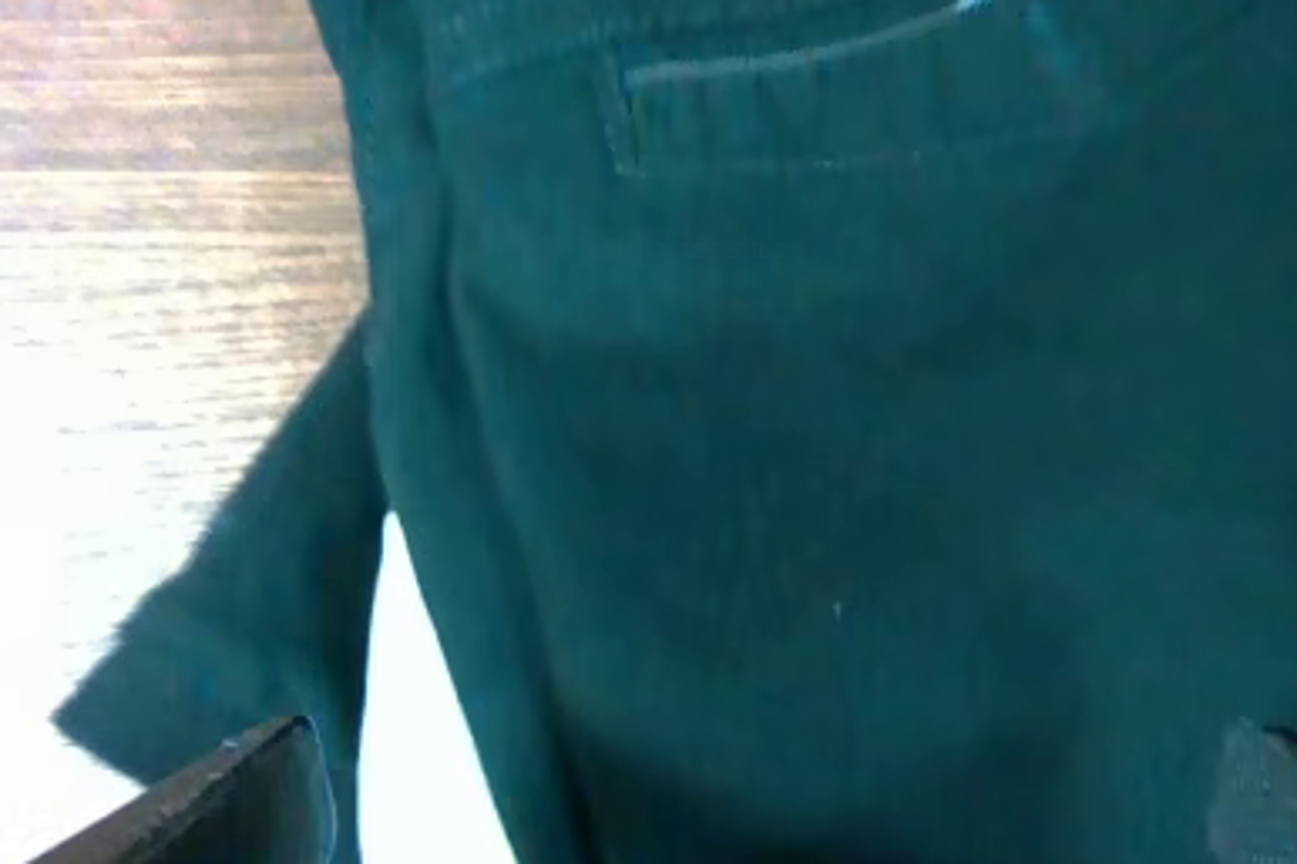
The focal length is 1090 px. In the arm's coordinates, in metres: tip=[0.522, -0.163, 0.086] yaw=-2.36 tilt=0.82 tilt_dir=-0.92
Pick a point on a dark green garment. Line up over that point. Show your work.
Dark green garment: pixel (1080, 415)
Going straight down, the gripper lands at: (734, 788)
Offset right in the image ≈ 0.054 m
Offset up in the image ≈ 0.057 m
Image right, in the arm's axes = (cos(yaw), sin(yaw)) = (cos(-2.36), sin(-2.36)) = (-0.710, -0.704)
Image up, in the arm's axes = (-sin(yaw), cos(yaw)) = (0.704, -0.710)
Move = offset right × image right + offset up × image up = 0.054 × (-0.710, -0.704) + 0.057 × (0.704, -0.710) = (0.002, -0.078) m
Goal = tip + move = (0.522, -0.163) + (0.002, -0.078) = (0.524, -0.241) m
Length of the move = √(0.002² + (-0.078)²) = 0.078 m
Already lined up (within 0.02 m)? 0.078 ≥ 0.02, so no
